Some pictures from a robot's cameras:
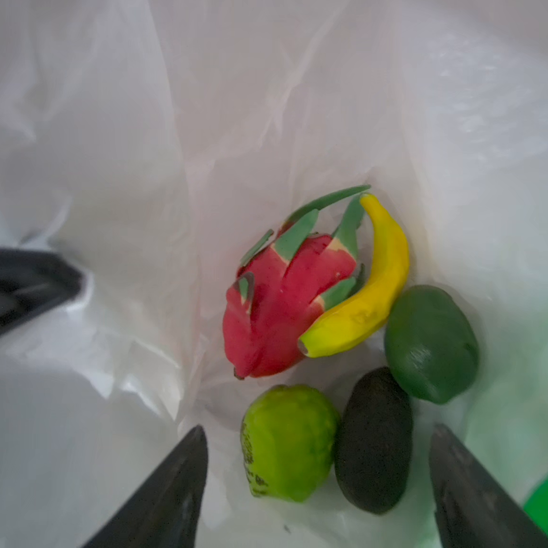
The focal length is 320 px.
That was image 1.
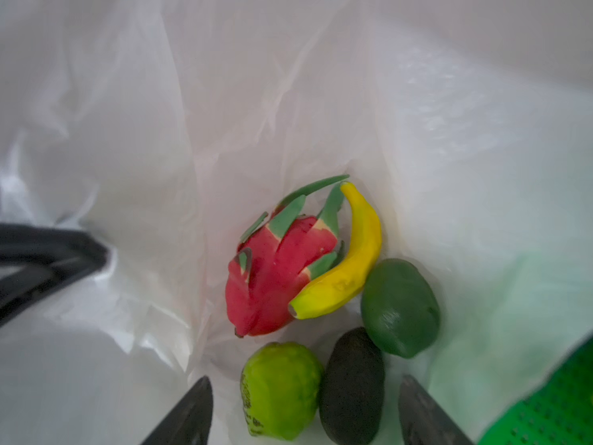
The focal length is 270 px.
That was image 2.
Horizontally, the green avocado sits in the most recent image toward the right.
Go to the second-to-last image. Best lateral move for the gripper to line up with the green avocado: right.
